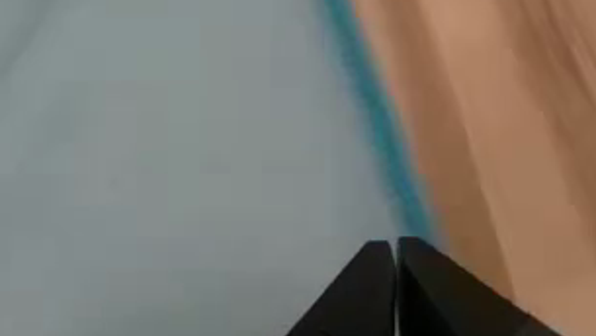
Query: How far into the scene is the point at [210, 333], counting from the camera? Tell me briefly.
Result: Looks like 132mm.
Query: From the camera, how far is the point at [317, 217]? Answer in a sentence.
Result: The camera is 136mm from the point at [317, 217].
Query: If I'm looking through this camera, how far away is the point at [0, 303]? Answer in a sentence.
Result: The camera is 135mm from the point at [0, 303].
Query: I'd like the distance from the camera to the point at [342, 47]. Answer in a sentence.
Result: I'd say 144mm.
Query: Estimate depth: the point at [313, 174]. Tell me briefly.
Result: Estimated at 138mm.
